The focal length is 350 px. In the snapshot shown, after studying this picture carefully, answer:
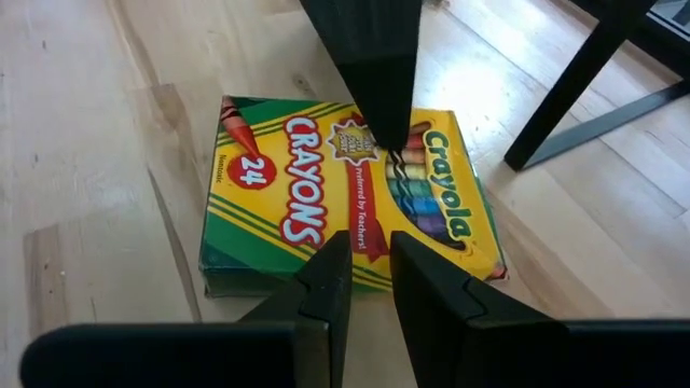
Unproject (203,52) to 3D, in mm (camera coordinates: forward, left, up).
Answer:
(182, 72, 71)

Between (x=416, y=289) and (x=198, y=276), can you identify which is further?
(x=198, y=276)

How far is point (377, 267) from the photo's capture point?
0.105 m

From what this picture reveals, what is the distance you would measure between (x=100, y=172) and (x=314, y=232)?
9.1 centimetres

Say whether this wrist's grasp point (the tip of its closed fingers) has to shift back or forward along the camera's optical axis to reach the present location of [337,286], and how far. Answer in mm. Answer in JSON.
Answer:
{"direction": "back", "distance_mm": 37}

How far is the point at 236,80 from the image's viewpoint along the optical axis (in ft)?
0.575

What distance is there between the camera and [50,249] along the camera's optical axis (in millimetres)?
117

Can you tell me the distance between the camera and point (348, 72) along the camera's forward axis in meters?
0.123

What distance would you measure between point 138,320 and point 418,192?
0.328ft

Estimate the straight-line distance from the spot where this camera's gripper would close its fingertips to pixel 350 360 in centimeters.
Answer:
3.8

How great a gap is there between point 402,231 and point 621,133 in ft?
0.596

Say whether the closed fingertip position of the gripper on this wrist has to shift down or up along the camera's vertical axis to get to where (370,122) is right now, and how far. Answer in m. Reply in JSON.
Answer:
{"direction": "up", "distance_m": 0.043}

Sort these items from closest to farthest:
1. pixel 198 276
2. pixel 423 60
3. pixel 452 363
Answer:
1. pixel 452 363
2. pixel 198 276
3. pixel 423 60

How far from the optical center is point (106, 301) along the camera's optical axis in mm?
112

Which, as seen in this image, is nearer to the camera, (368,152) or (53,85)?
(368,152)

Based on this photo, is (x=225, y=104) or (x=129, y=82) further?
(x=129, y=82)

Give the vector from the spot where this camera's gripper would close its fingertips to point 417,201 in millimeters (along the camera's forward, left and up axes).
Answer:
(11, -15, 15)

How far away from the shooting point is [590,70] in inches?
5.16

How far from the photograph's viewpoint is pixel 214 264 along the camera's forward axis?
0.324ft

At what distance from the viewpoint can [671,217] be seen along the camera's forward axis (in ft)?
0.580

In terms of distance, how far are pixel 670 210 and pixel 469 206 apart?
136 mm

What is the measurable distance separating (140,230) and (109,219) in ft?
0.040

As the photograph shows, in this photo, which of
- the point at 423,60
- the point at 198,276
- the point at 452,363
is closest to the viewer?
the point at 452,363

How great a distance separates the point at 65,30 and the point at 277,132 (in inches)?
5.34

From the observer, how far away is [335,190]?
118 mm

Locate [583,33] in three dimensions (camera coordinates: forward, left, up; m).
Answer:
(0.266, -0.185, 0.119)

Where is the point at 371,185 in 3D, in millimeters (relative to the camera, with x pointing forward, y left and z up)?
(121, -10, 1)
